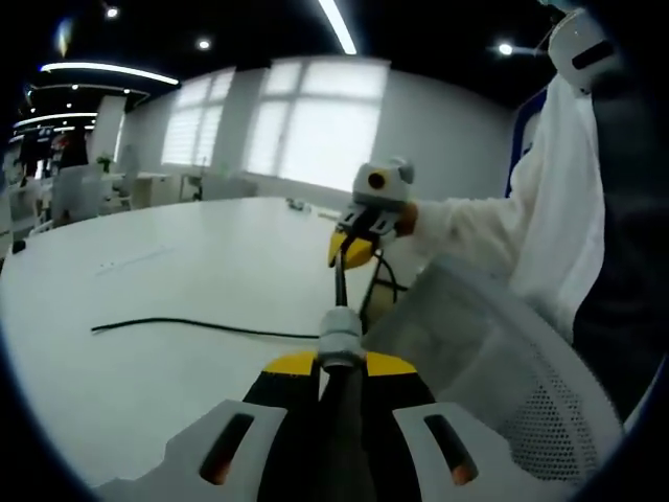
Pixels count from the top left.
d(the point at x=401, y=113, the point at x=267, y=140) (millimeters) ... 1675
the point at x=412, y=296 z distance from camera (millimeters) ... 274
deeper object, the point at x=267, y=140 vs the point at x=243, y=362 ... point at x=267, y=140
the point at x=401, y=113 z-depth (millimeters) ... 2008
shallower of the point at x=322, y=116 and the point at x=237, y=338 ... point at x=237, y=338
